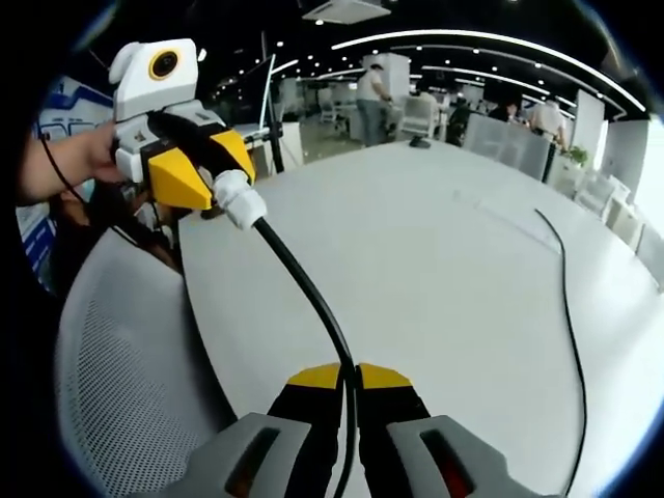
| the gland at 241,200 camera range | 10cm |
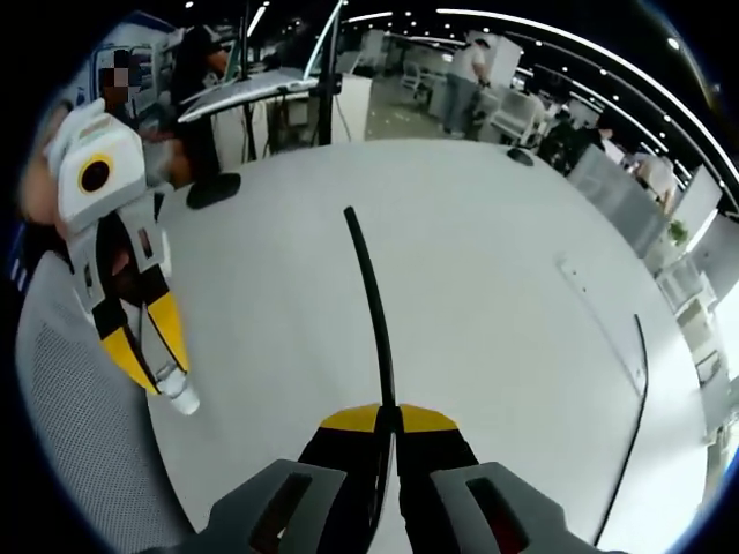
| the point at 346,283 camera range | 25cm |
